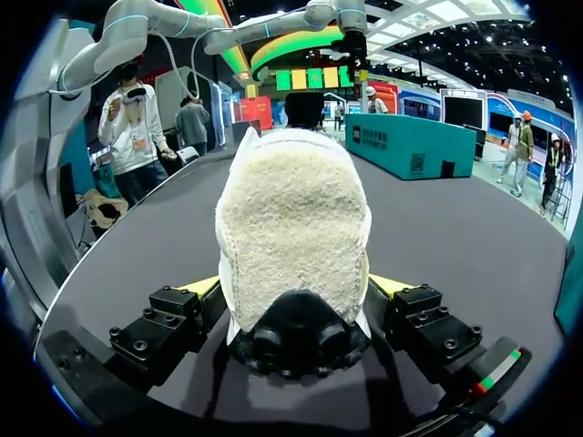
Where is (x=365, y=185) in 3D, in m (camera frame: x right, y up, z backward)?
(0.133, 0.047, -0.351)

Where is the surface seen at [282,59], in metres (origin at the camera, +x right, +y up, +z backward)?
(-0.409, 4.662, -4.669)

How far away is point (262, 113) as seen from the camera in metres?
5.45

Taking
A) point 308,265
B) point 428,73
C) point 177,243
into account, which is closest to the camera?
point 308,265

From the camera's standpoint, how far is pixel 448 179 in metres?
0.37

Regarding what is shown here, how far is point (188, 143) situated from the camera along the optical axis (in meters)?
2.39

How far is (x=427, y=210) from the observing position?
24.7cm

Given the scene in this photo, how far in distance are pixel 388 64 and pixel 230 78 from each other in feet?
18.14

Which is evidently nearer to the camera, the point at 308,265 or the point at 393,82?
the point at 308,265

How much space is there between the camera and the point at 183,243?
0.698ft

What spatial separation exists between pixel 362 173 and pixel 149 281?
0.44m

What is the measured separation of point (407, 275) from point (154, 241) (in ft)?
1.01

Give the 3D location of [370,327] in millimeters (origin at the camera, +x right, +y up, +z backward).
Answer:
(51, -80, -107)

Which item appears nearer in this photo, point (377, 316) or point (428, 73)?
point (377, 316)

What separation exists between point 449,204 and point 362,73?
1.512ft

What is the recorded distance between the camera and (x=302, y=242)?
0.05m

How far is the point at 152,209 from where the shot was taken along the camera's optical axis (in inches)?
12.46

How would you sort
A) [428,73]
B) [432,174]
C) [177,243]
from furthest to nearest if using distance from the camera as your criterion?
[428,73]
[432,174]
[177,243]

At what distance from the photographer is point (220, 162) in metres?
0.64

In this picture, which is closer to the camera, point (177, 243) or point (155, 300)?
point (155, 300)

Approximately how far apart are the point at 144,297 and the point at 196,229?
12.5 centimetres

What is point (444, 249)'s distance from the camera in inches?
6.51

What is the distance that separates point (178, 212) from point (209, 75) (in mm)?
5879
